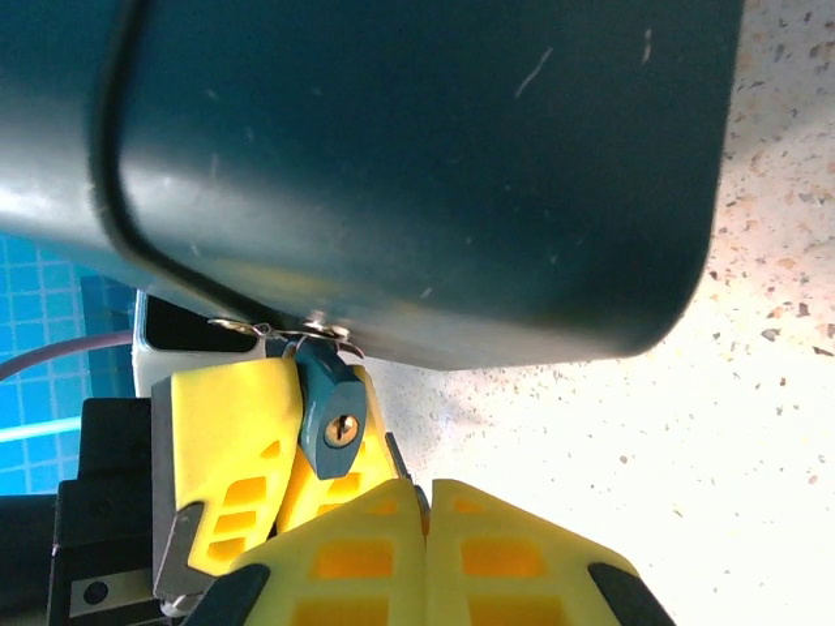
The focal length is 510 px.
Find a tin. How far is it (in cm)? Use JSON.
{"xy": [392, 168], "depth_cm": 5.6}
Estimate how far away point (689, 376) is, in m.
0.148
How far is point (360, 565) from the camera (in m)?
0.072
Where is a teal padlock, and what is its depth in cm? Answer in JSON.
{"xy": [325, 404], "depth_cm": 11.7}
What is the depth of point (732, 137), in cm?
12.8
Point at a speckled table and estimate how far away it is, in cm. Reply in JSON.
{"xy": [731, 431], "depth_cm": 13.7}
